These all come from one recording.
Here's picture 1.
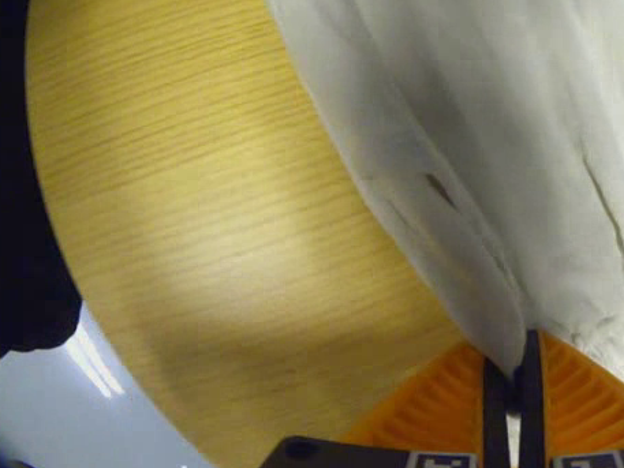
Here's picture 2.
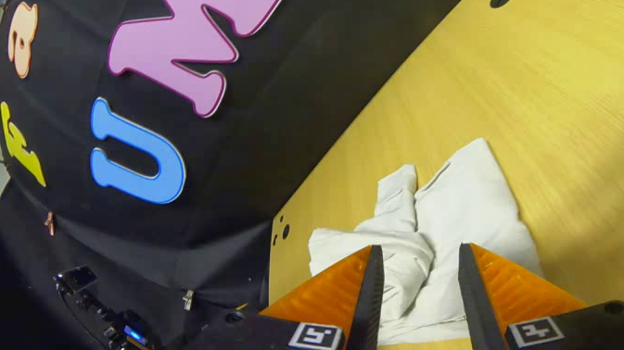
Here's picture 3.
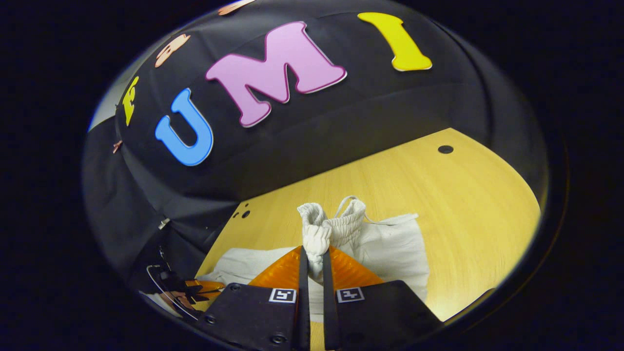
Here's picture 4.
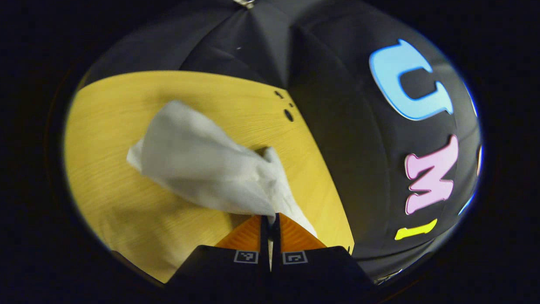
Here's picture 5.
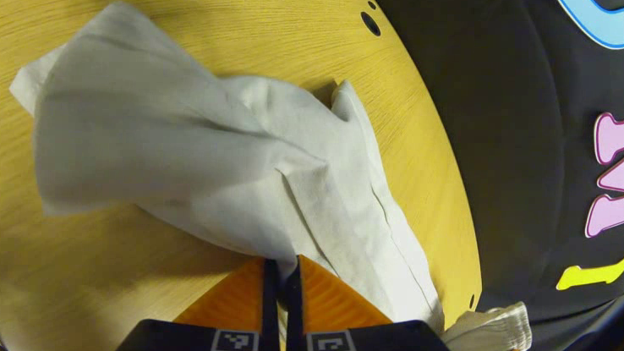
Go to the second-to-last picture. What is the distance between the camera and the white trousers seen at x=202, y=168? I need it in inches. The range from the camera to the white trousers seen at x=202, y=168 is 4.3 in.
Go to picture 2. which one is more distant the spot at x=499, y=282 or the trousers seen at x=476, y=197 Given the spot at x=499, y=282 and the trousers seen at x=476, y=197, the farther one from the lens is the trousers seen at x=476, y=197.
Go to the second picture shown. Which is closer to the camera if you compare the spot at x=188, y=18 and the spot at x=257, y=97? Looking at the spot at x=188, y=18 and the spot at x=257, y=97, what sits nearer the lens is the spot at x=188, y=18.
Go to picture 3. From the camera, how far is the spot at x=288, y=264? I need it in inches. Relative to the camera, the spot at x=288, y=264 sits at a depth of 4.0 in.
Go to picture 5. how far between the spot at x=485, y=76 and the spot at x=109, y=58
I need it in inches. Between the spot at x=485, y=76 and the spot at x=109, y=58, the distance is 18.5 in.
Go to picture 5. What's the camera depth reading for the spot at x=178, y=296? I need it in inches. Along the camera's viewing axis, the spot at x=178, y=296 is 4.3 in out.
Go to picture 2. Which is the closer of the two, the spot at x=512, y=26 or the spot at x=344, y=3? Weighing the spot at x=512, y=26 against the spot at x=344, y=3 for camera distance, the nearer is the spot at x=512, y=26.
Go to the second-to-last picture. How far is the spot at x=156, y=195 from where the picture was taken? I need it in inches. The distance from the camera to the spot at x=156, y=195 is 3.3 in.
